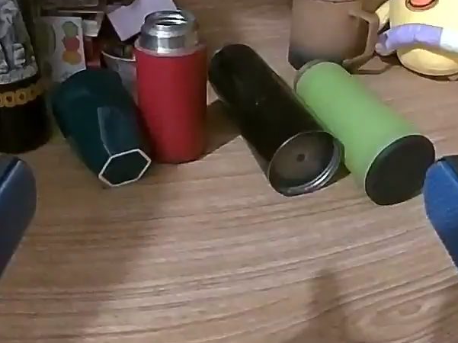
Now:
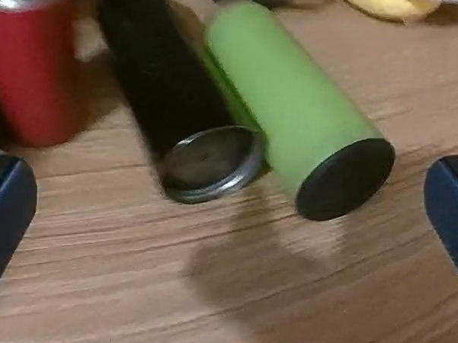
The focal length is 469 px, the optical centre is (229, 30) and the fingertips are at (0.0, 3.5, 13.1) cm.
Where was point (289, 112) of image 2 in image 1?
[357, 125]
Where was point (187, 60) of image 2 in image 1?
[282, 96]
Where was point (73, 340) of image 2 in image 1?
[205, 277]
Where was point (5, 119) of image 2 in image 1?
[153, 140]
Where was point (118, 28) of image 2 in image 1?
[228, 82]
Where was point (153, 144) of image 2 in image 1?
[261, 154]
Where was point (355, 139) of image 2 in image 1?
[402, 136]
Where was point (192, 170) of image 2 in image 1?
[291, 169]
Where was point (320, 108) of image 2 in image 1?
[378, 121]
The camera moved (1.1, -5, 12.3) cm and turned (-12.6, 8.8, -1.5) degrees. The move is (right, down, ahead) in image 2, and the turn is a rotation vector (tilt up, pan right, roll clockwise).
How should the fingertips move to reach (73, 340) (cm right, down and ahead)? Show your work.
Match in image 1: (205, 277)
Lens distortion: too large to triangulate
Depth by eye: about 18.0 cm
Right of the camera: about -7.5 cm
Down from the camera: about 14.9 cm
Offset = (right, down, depth) - fingertips = (-7.5, 14.9, 18.0) - (0.0, 3.5, 13.1) = (-7.5, 11.4, 4.9) cm
Would closing now pinch that exact spot? no
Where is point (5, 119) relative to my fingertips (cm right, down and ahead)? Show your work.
Match in image 1: (153, 140)
Lens distortion: large, but it has little effect on this depth
Without the rotation = (153, 140) rotated by (12.6, -8.8, 1.5) degrees = (78, 34)
Parallax in y = 34 - 119 = -85 px
Pixels from centre = 34 - 30 = 4 px
Depth = (focal length * move down - pixels from centre * move ahead) / parallax = (469 * (-5) - 4 * 12.3) / (-85) = (-2345 - 49.2) / (-85) = -2394.2 / (-85) = 28.2 cm
Right of the camera: about -14.9 cm
Down from the camera: about 5.9 cm
Offset = (right, down, depth) - fingertips = (-14.9, 5.9, 28.2) - (0.0, 3.5, 13.1) = (-14.9, 2.4, 15.1) cm
Would closing now pinch that exact spot? no
